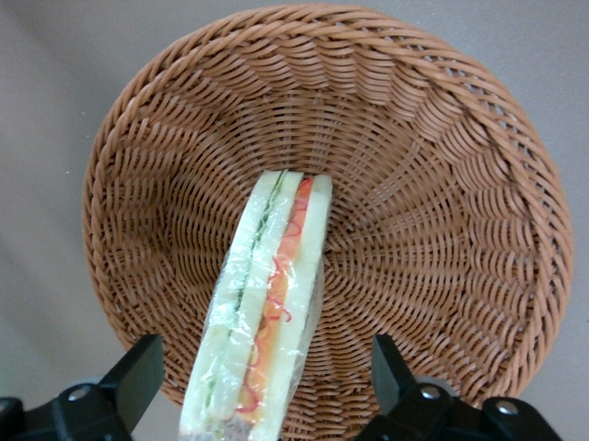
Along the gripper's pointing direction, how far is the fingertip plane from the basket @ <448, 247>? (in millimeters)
Estimated 74 mm.
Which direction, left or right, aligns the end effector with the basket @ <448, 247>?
Right, no doubt.
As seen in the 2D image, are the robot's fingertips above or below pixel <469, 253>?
The robot's fingertips appear below pixel <469, 253> in the 2D image.
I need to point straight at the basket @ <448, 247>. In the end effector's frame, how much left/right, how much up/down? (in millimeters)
The gripper should go 112 mm right and 26 mm up.
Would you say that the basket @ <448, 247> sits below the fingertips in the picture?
No.
